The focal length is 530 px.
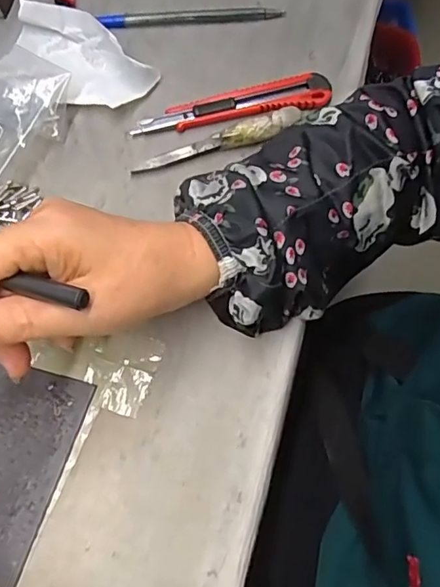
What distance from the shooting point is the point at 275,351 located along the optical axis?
0.314m

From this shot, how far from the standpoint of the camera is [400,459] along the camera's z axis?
293 mm

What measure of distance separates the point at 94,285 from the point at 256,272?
81 millimetres

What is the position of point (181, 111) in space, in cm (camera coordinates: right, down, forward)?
(-2.6, -12.5, 34.5)

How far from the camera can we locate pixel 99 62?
0.361 meters

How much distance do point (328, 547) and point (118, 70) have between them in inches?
14.74

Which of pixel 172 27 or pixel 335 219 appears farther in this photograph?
pixel 172 27

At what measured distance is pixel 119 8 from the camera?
0.375m

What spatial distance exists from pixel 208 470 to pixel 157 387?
0.053 m

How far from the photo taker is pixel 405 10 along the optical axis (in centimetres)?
108.0

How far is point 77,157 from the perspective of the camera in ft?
1.126

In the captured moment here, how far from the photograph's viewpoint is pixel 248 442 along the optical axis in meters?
0.302

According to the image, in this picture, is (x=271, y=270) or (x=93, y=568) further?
(x=93, y=568)

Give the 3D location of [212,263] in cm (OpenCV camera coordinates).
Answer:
(-0.4, -1.6, 25.8)

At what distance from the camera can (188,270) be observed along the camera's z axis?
25.1cm

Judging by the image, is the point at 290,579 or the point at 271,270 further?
the point at 290,579

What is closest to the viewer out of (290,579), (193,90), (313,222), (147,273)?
(147,273)

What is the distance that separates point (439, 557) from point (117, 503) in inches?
6.21

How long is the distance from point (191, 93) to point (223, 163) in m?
0.059

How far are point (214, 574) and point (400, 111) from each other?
0.867 ft

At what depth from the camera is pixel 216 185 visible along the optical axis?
27.0 centimetres

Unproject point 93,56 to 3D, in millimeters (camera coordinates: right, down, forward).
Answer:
(-92, -172, 361)

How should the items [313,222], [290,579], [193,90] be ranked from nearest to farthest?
[313,222] → [193,90] → [290,579]
